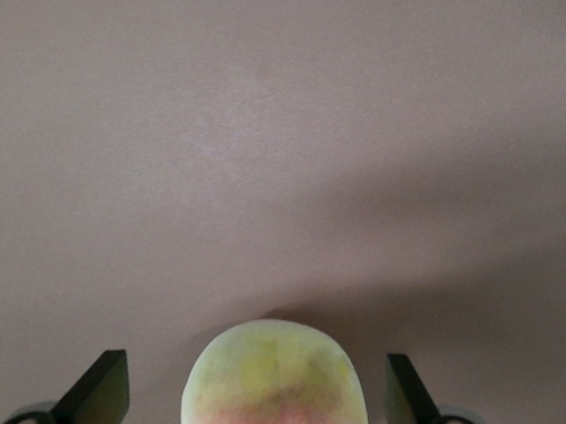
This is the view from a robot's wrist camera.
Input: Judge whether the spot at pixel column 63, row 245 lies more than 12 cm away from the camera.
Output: yes
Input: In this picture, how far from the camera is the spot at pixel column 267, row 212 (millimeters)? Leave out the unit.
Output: 234
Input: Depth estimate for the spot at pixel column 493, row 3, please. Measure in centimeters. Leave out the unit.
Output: 20.3
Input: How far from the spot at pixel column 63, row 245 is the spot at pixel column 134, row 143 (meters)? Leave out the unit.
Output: 0.076
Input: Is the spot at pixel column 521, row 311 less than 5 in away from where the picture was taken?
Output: no
